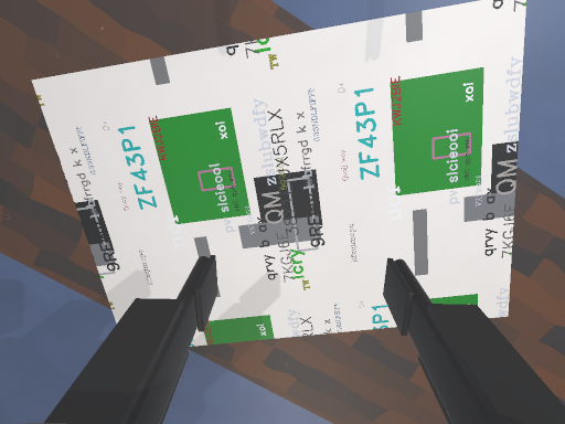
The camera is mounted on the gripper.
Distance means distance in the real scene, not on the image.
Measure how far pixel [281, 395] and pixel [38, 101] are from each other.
about 11.1 inches

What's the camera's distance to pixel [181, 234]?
about 9.5 inches

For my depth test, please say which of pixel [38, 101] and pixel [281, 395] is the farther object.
pixel [281, 395]

